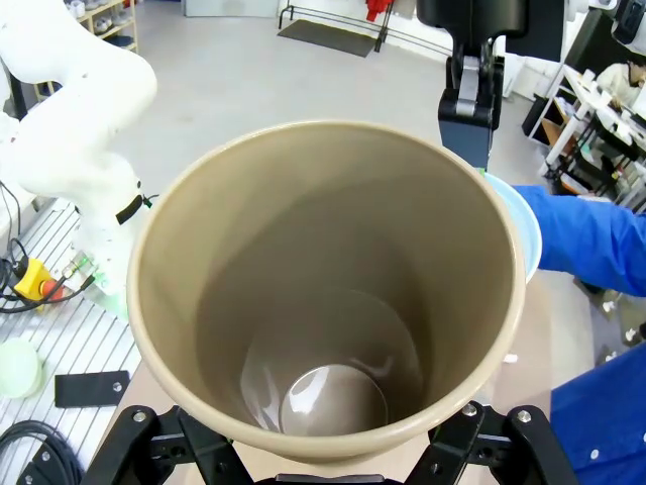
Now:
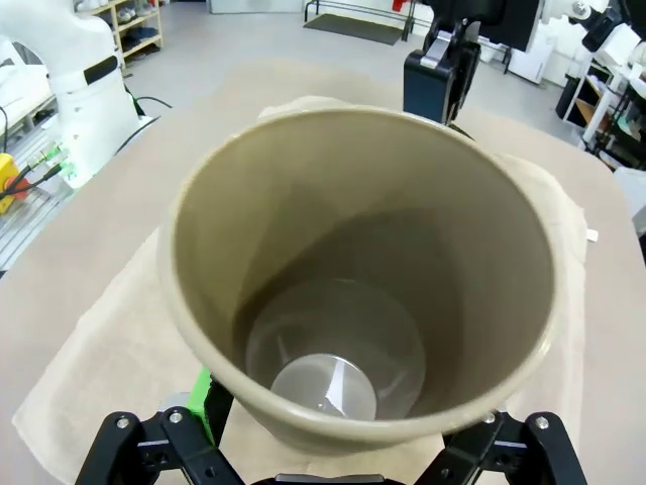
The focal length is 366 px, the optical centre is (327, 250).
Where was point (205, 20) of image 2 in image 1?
[179, 23]
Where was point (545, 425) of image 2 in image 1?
on the gripper
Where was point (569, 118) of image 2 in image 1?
[535, 136]
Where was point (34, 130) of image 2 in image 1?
[43, 212]
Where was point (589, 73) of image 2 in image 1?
[558, 95]
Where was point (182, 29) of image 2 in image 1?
[156, 34]
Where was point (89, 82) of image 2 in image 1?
[120, 222]
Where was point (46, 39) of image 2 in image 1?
[79, 195]
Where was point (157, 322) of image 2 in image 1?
[246, 456]
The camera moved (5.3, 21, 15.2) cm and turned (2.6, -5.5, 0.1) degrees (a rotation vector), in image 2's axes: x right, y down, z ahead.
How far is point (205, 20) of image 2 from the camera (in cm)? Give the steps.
In image 1: (179, 23)
Lens distortion: too large to triangulate
Estimated depth ≈ 316.0 cm
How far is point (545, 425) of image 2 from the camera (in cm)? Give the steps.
In image 1: it moves with the camera, so can't triangulate
Estimated depth ≈ 7.9 cm
